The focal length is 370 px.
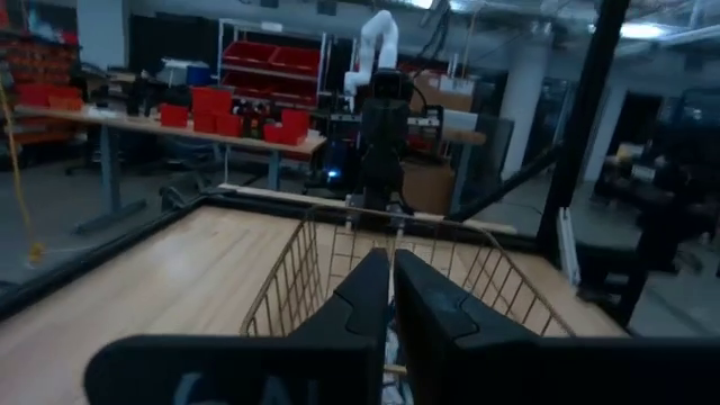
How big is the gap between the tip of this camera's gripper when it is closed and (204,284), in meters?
0.443

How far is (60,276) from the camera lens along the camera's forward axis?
0.429 meters

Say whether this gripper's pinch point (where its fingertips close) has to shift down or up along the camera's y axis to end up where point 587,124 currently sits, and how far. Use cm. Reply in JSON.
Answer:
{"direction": "up", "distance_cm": 17.7}

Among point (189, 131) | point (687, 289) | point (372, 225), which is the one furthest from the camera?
point (687, 289)

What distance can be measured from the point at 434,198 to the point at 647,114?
394.3 centimetres

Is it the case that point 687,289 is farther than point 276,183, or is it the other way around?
point 687,289

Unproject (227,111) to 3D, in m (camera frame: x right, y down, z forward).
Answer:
(-0.893, -0.623, 2.403)

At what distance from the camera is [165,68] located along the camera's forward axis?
4.205 metres

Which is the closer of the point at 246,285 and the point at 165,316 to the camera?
the point at 165,316

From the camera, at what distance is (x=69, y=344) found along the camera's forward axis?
34.5 centimetres

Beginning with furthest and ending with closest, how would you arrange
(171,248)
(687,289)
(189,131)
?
(687,289)
(189,131)
(171,248)

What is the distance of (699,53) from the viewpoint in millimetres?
4432

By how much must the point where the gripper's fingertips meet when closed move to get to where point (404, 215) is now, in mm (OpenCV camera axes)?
(75, 0, 639)

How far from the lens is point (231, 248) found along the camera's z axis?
600mm

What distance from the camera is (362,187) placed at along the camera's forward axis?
2.578ft

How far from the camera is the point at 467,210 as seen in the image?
79.0 cm

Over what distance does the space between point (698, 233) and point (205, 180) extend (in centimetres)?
375.0

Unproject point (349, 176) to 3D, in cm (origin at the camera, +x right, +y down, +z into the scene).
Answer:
(-13.2, -29.5, 359.5)

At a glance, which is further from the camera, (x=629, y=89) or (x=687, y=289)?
(x=629, y=89)

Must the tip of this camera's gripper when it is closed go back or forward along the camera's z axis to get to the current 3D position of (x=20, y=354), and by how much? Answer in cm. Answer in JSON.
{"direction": "forward", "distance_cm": 21.7}

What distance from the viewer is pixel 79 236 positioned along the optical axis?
2.541 meters

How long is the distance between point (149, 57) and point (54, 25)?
3.054ft

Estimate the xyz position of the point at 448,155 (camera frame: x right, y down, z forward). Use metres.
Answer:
(0.662, -0.389, 2.821)

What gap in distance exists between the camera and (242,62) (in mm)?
4697

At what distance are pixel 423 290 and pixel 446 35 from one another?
5129mm

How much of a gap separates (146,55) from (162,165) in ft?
5.028

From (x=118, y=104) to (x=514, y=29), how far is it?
178.38 inches
